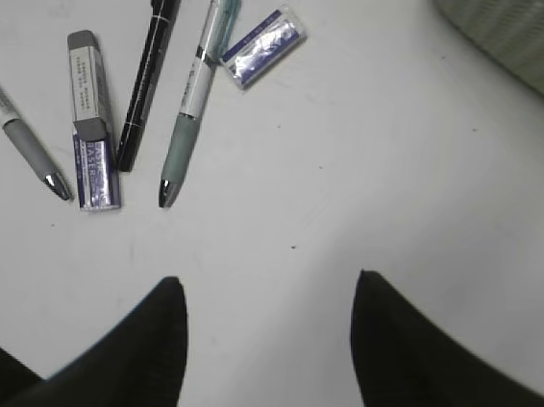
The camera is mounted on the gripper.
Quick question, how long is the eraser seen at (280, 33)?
4.9 cm
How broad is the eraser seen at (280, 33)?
2.2 cm
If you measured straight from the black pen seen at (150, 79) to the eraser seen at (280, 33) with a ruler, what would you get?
7.8 cm
